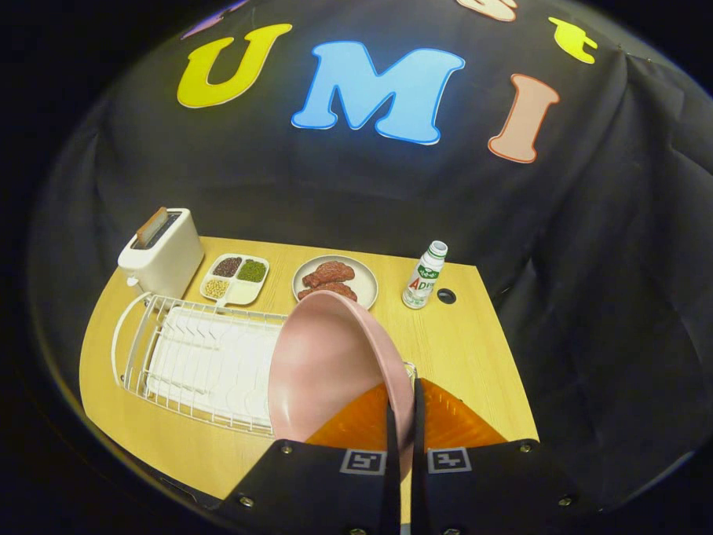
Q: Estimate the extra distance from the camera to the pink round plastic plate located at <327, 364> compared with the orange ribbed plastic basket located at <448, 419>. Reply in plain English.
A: By about 12.8 centimeters.
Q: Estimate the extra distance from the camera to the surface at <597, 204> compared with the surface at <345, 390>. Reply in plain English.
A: By about 30.4 centimeters.
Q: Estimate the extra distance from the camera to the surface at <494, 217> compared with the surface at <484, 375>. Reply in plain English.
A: By about 21.8 centimeters.
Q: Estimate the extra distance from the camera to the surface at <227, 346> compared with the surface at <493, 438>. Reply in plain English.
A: By about 39.2 centimeters.
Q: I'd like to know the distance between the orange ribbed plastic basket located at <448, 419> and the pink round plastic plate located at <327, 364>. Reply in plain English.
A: Around 14.5 centimeters.
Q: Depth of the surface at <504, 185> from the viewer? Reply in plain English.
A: Depth: 59.2 centimeters.
